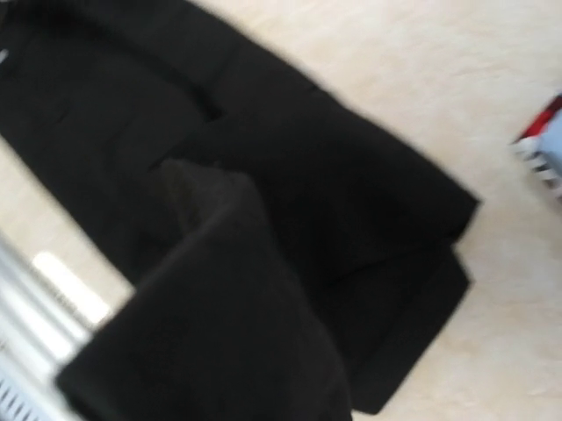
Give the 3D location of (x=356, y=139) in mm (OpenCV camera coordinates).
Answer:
(76, -69, 425)

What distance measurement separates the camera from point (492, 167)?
0.42 metres

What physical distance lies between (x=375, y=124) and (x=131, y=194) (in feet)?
0.82

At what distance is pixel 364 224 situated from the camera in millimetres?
404

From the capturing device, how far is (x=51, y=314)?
41.4cm

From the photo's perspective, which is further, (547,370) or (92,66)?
(92,66)

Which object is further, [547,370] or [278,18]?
[278,18]

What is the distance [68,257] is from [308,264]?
24.2 centimetres

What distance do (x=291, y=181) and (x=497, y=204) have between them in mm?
203

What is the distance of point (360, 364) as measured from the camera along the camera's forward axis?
0.37m

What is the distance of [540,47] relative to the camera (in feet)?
1.47

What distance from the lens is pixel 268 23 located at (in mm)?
478

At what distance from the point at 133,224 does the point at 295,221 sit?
15.8 centimetres

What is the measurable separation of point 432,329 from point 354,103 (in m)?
0.23

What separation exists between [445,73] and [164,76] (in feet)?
0.98

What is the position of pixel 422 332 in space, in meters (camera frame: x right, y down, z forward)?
(0.128, 0.107, 0.376)

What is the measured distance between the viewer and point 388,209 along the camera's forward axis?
40.4cm

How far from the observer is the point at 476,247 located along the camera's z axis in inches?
15.87

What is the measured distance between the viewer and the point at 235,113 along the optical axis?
0.44 meters

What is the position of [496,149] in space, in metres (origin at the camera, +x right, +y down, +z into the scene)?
(0.222, -0.062, 0.424)
